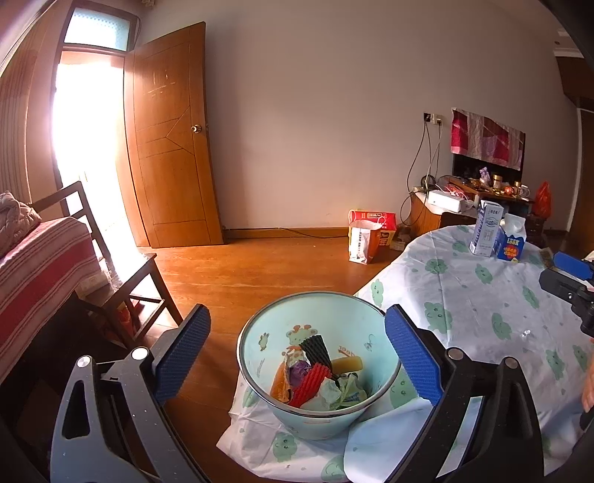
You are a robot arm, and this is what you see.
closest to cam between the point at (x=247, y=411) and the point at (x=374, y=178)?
The point at (x=247, y=411)

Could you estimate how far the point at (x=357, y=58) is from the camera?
About 1.24 m

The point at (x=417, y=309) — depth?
About 0.31 m

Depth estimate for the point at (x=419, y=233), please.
About 1.62 m

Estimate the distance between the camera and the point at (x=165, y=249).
About 1.84 m

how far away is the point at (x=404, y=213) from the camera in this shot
About 1.78 m

